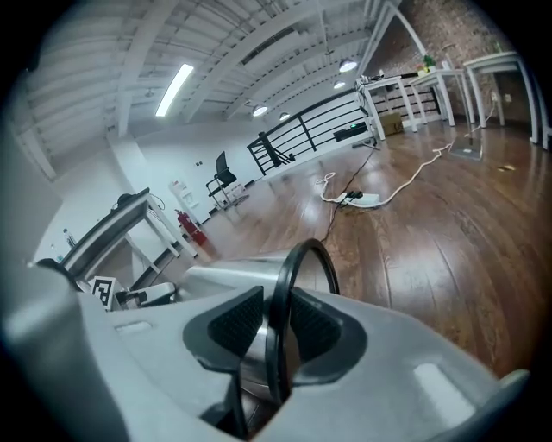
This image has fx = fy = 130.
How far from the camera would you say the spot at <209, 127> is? 340.1 cm
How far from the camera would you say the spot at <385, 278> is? 24.5 cm
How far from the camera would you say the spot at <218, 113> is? 372.8 cm
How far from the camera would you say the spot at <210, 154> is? 338.1 cm
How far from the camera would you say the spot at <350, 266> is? 33.1 cm
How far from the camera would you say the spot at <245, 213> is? 139.3 cm
